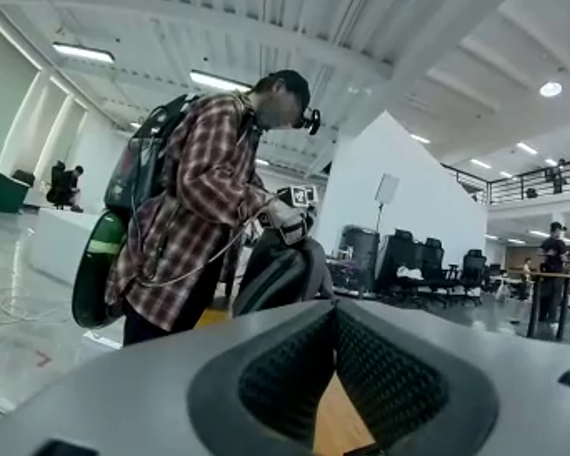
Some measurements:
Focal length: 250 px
**Calculate the distance from pixel column 449, row 355 to pixel column 387, row 163. Measure in m.**
Close to 4.07 metres.

**From the camera, how far is pixel column 387, row 163, in m?**
Approximately 3.66 metres.

**What's the depth of pixel column 535, row 115 in this frame, in m?**
I'd estimate 2.36 metres.

**How far is pixel column 559, row 122 from pixel column 360, row 233, in m?**
~3.63 metres

**Identify whichever of pixel column 360, row 233 and pixel column 187, row 45 lies farther from the camera.**
It's pixel column 360, row 233.

**Estimate the depth separation of pixel column 559, row 122 relative to pixel column 449, row 355. Measure in m.**
By about 2.11 metres.

**Quick one: depth of pixel column 507, row 208, in m?**
Roughly 4.09 metres.

